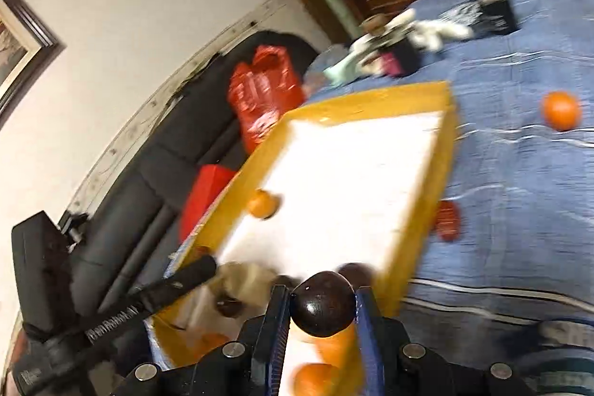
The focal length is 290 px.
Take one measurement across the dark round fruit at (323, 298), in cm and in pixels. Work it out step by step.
Actual span ≈ 2.8 cm
Edges: (323, 271), (323, 337)
Span in the image = 337 − 271 = 66 px
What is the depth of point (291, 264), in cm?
26.0
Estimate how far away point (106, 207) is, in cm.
97.3
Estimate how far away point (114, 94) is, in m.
1.005
